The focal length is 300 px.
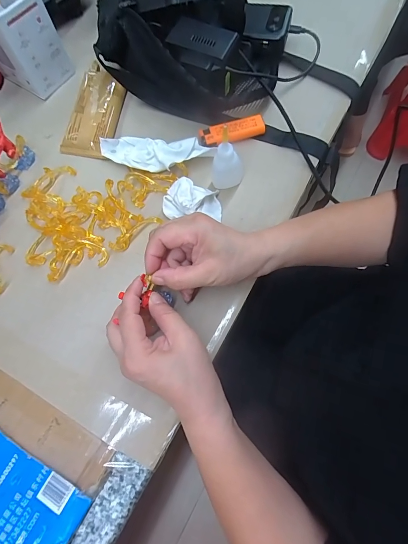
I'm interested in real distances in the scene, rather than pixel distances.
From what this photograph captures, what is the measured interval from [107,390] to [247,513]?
0.525ft

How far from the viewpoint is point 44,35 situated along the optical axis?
14.51 inches

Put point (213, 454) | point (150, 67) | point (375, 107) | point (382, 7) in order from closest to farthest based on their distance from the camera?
point (213, 454) < point (150, 67) < point (382, 7) < point (375, 107)

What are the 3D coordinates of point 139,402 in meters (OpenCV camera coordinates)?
(-0.063, 0.127, 0.288)

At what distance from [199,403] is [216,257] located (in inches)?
4.83

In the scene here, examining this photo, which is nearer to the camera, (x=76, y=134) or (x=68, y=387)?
(x=68, y=387)

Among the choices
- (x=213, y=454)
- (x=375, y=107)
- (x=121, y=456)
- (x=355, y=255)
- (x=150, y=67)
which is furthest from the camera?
(x=375, y=107)

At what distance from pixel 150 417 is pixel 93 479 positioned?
0.229ft

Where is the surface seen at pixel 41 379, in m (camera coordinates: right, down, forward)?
(-0.163, 0.108, 0.297)

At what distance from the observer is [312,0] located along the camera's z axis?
49.0 centimetres

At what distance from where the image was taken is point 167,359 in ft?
0.80

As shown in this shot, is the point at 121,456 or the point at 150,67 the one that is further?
the point at 150,67

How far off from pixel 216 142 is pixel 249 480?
1.130ft

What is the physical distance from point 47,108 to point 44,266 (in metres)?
0.24

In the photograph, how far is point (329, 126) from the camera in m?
0.37

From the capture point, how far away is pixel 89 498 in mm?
263

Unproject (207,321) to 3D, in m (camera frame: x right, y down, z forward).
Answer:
(0.004, 0.052, 0.315)

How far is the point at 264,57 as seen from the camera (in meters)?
0.40

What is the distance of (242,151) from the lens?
364mm

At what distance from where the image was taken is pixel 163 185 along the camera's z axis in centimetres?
35.8

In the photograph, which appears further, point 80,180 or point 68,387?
point 80,180

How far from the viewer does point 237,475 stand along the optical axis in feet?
0.77

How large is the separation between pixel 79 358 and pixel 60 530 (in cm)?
14.3
